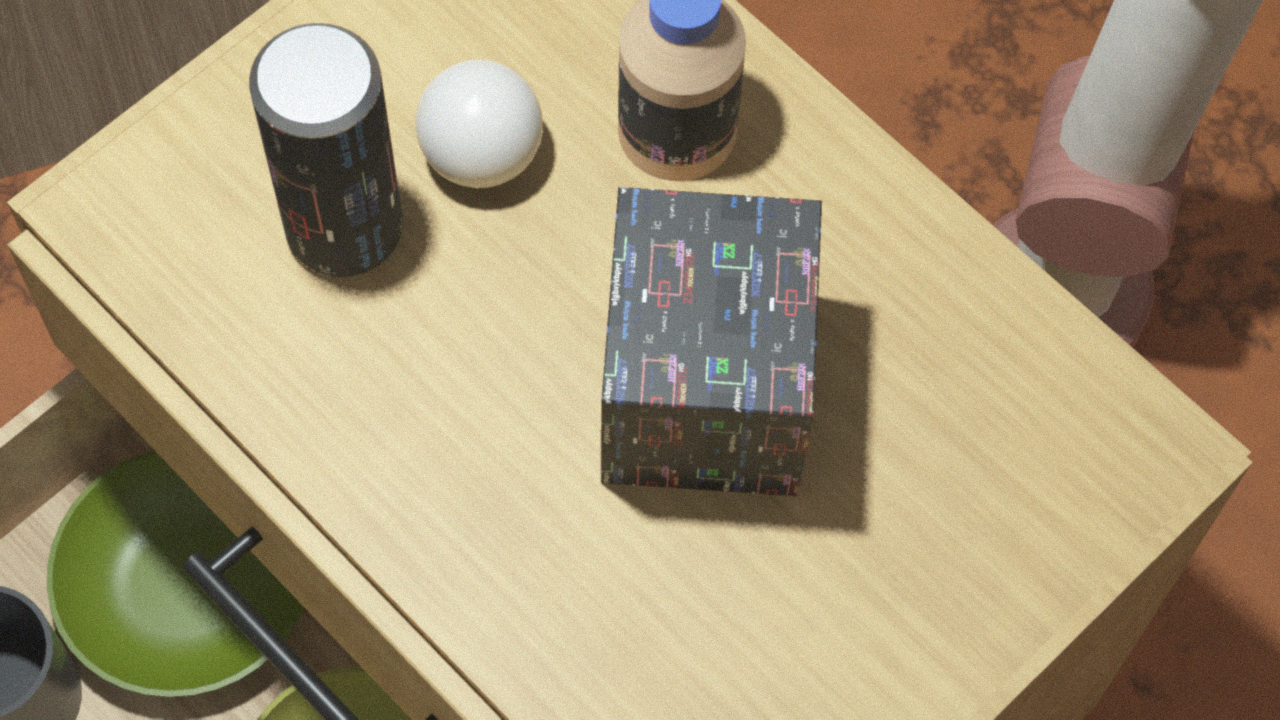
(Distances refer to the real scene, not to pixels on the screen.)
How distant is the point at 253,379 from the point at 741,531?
223mm

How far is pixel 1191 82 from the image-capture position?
47.80 inches

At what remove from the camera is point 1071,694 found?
123.2 centimetres

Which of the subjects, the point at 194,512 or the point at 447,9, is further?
the point at 194,512

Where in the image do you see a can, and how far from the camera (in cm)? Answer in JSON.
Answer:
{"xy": [328, 147], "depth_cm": 99.7}

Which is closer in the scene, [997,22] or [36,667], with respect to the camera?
[36,667]

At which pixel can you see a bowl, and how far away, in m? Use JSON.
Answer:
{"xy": [146, 589], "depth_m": 1.291}

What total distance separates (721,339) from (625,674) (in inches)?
5.84

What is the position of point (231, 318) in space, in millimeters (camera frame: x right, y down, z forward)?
(-180, -18, 1098)

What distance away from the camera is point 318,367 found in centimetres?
108.9

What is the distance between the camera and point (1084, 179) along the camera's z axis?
1.312 metres

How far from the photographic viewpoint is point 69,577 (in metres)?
1.278

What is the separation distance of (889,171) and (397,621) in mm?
304

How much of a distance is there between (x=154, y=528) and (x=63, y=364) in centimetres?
22.3

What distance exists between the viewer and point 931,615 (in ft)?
3.435

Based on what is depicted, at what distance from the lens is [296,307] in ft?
3.612

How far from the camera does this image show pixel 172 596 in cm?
128.9

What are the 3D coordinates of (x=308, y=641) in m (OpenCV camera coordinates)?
(-0.171, 0.145, 1.285)

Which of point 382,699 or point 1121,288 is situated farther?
point 1121,288
